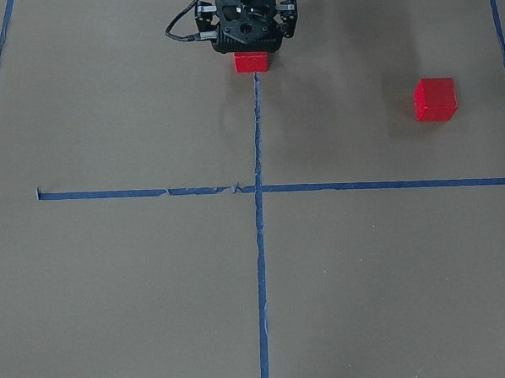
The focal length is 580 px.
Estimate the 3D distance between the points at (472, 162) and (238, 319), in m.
0.40
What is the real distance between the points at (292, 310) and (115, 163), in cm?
32.8
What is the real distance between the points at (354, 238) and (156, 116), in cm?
34.5
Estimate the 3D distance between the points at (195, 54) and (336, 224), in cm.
34.5
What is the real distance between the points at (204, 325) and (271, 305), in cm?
9.0
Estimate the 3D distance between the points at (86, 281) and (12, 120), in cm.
27.0
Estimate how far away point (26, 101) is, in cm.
87.7
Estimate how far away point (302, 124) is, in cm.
88.2
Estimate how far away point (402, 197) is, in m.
0.84
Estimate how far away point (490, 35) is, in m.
0.96
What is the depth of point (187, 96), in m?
0.89
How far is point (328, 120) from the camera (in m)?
0.88
